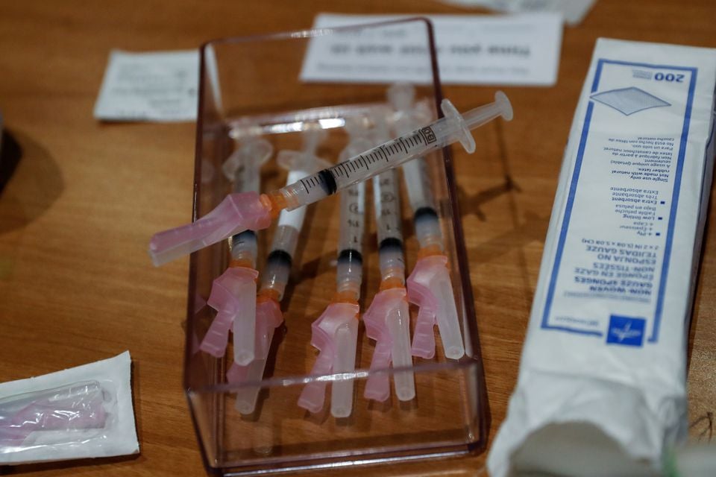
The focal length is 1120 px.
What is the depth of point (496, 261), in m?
0.471
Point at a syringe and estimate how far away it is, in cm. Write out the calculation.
Position in the image: (322, 180)
Opposite edges: (149, 252), (510, 106)
Size in the image = sqrt((510 - 149)^2 + (252 - 106)^2) = 389 px
Real size ≈ 15.6 cm
Depth = focal length * real size / size in the image = 1120 * 15.6 / 389 = 44.9 cm
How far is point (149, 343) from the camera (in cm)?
45.9
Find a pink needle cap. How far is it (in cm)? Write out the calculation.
Position in the image: (212, 226)
Opposite edges: (149, 253), (267, 204)
Size in the image = sqrt((267 - 149)^2 + (253 - 204)^2) = 128 px
Real size ≈ 4.9 cm
Depth = focal length * real size / size in the image = 1120 * 4.9 / 128 = 42.9 cm
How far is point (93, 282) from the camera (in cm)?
48.6
